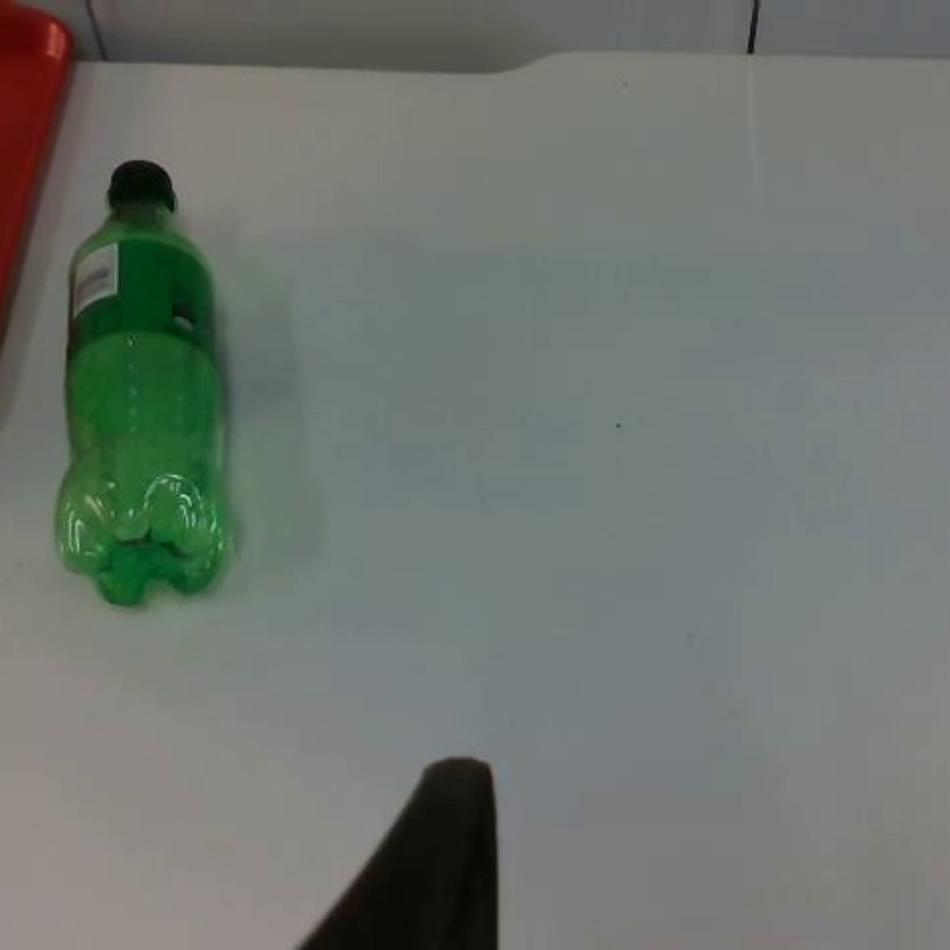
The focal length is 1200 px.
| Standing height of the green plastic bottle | 0.060 m |
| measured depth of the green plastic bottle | 0.438 m |
